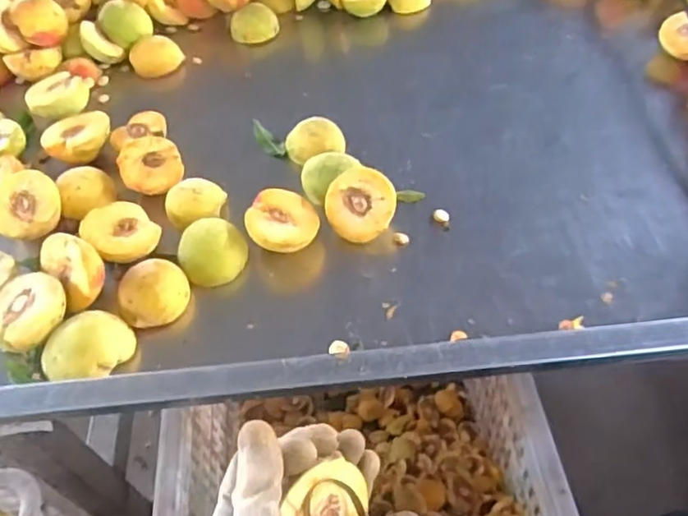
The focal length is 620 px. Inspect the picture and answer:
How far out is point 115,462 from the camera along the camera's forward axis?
0.726 metres

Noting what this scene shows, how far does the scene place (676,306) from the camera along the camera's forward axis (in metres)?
0.486

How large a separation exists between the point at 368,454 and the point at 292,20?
0.612m

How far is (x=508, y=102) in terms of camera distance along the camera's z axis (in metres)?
0.653

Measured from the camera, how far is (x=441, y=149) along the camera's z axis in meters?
0.613

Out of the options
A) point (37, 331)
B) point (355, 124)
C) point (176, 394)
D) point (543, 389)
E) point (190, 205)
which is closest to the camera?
point (176, 394)

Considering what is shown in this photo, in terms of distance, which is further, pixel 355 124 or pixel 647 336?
pixel 355 124

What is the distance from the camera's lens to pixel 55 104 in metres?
0.664

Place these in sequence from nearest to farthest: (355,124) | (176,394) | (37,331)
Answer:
(176,394)
(37,331)
(355,124)

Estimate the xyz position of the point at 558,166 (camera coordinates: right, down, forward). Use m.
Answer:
(0.206, -0.088, 0.596)

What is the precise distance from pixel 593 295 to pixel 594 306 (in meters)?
0.011

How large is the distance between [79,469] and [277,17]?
1.865 ft

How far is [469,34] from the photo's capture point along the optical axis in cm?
76.2

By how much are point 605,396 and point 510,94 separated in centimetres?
48.7

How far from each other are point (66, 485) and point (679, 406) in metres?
0.782

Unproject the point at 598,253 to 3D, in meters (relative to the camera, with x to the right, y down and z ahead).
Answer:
(0.214, -0.004, 0.524)

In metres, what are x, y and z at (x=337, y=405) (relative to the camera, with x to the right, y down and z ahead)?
(-0.010, 0.201, 0.847)

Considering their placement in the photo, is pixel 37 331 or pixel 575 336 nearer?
pixel 575 336

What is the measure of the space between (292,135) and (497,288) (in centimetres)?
25.7

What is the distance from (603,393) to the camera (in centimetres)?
90.2

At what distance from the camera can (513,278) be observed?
516 millimetres

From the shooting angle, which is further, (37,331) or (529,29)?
(529,29)

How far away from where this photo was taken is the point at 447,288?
516mm
